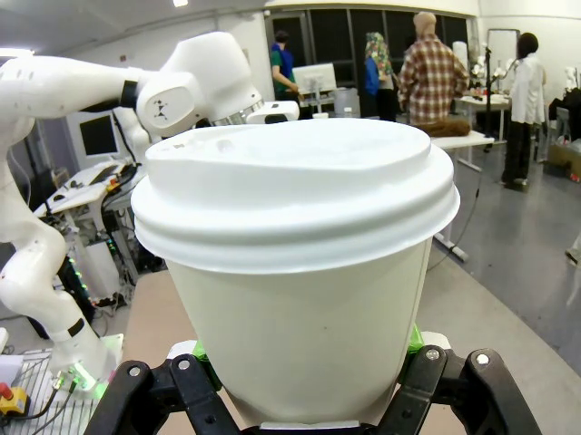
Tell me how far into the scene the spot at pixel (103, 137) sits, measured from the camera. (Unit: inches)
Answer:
Close to 98.2 in.
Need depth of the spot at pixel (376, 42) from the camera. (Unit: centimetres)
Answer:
Its depth is about 373.6 cm.
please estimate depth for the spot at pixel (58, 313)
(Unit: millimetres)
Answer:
The spot at pixel (58, 313) sits about 602 mm away.
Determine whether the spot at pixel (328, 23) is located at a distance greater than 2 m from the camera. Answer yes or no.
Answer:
yes
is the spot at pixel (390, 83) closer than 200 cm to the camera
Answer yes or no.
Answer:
no
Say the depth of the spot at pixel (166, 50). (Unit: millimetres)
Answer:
The spot at pixel (166, 50) sits about 4991 mm away.
